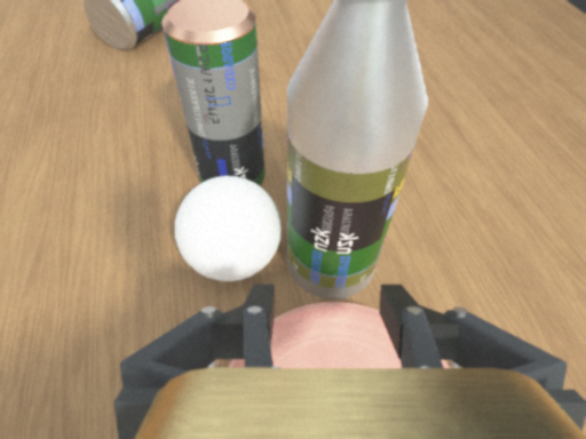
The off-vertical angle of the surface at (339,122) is 24 degrees.
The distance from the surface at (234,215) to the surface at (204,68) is 84 mm.
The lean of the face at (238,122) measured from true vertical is 0 degrees.
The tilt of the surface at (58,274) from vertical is 90 degrees.
